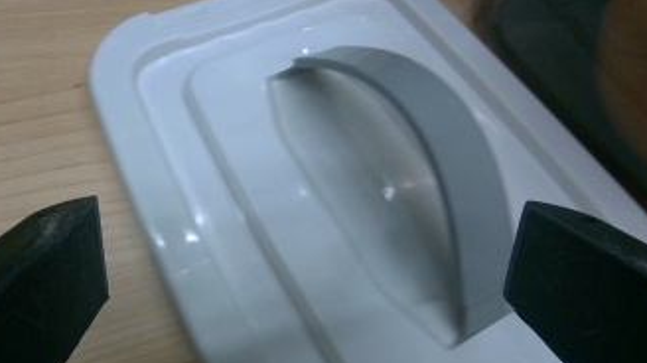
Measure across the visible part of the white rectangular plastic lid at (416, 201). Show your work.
Physical size ~ 20.5 cm
Endpoints: (133, 201), (634, 201)
Size in the image = 634 - 133 = 501 px
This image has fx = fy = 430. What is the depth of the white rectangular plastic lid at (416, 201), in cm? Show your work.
Depth = focal length * physical size / size in the image = 430 * 20.5 / 501 = 17.6 cm
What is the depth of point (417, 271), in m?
0.161
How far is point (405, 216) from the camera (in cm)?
17.1
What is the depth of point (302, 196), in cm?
17.2
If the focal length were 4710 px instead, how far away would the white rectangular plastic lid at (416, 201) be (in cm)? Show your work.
Depth = focal length * physical size / size in the image = 4710 * 20.5 / 501 = 192.7 cm
